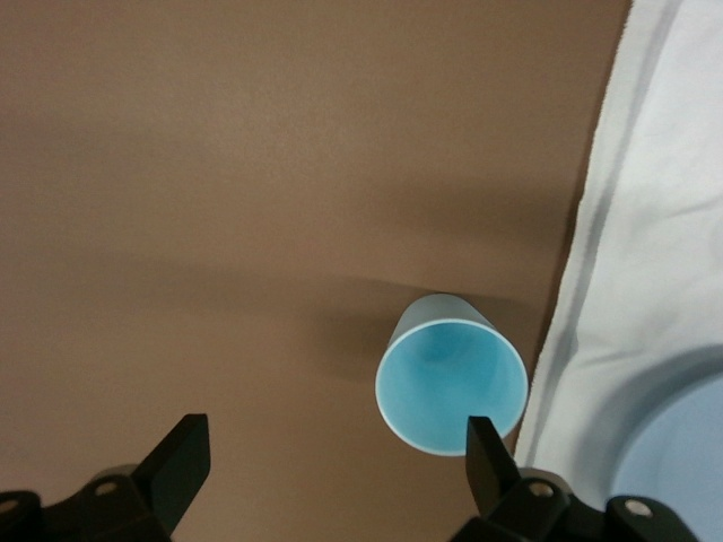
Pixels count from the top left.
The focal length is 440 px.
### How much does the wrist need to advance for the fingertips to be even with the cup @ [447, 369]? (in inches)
5.3 inches

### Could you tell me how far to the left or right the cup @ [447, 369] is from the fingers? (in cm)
6.7 centimetres to the right

